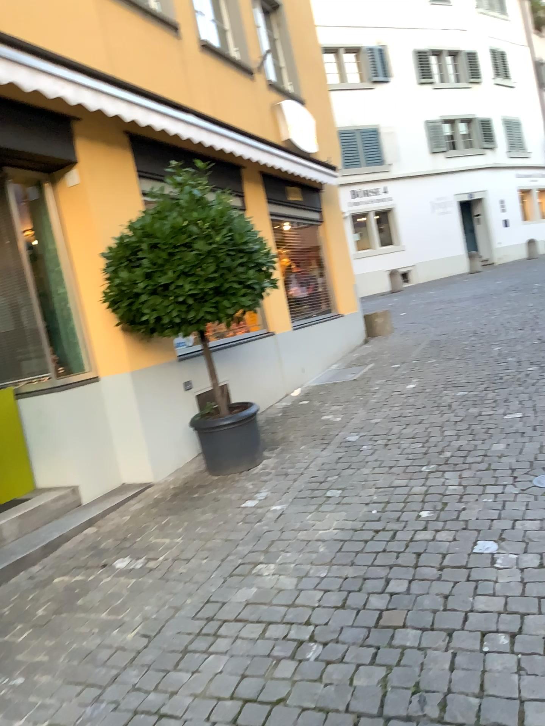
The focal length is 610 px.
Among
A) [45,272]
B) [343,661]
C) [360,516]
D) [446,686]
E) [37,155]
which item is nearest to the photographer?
[446,686]

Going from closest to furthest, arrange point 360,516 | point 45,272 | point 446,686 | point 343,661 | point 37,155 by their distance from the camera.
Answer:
point 446,686 < point 343,661 < point 360,516 < point 37,155 < point 45,272

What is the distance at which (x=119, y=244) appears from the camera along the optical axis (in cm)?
438

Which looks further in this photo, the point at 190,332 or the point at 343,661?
the point at 190,332

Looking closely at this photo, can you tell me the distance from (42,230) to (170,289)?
1279 mm

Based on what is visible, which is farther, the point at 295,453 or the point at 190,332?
the point at 295,453

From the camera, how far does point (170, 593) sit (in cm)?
294

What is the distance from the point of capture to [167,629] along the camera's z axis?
2.62m

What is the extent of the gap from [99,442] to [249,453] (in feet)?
3.82

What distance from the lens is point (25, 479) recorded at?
461 centimetres

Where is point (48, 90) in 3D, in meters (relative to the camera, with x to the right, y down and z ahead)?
(-1.46, -1.74, 3.98)

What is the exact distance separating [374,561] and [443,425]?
2.03 m

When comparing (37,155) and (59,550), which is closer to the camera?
(59,550)

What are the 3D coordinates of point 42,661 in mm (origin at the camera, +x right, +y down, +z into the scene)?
(-967, 1295, 2568)

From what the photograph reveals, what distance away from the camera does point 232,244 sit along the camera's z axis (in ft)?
14.1

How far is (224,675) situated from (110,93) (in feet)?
13.3

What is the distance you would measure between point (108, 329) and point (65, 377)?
0.49 meters

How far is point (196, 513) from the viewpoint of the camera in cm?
395

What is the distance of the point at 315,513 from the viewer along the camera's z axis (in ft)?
11.7

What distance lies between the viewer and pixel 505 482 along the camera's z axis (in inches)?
131

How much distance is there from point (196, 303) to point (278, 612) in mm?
2236

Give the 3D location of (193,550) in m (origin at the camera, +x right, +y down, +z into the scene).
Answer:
(-0.44, 1.09, 3.39)

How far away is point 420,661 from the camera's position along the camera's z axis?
208 cm
